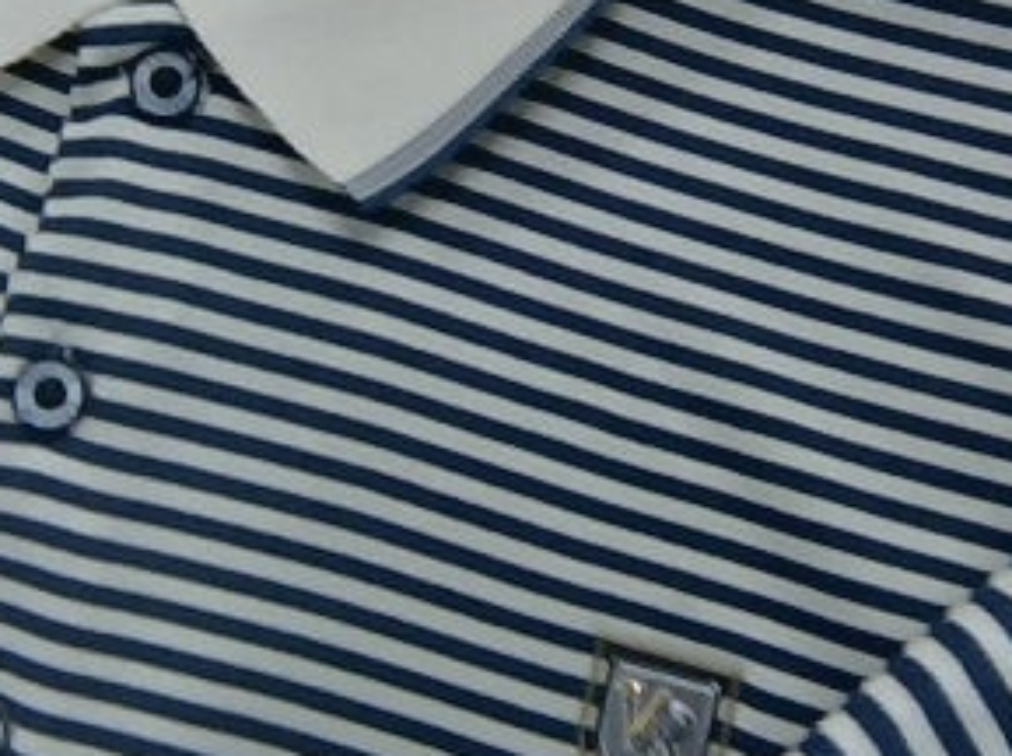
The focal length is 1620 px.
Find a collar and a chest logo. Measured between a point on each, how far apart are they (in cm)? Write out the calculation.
Collar: pixel (386, 29), depth ≈ 24.7 cm
Chest logo: pixel (660, 715), depth ≈ 22.4 cm
Difference in the image plane ≈ 10.5 cm
Depth difference = 24.7 - 22.4 = 2.3 cm
Distance = √(difference in the image plane² + depth difference²) = √(10.5² + 2.3²) = 10.7 cm
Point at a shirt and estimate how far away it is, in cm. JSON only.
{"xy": [369, 313], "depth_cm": 24.2}
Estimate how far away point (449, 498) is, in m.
0.234
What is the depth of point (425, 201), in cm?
24.5
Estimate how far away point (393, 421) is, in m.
0.238
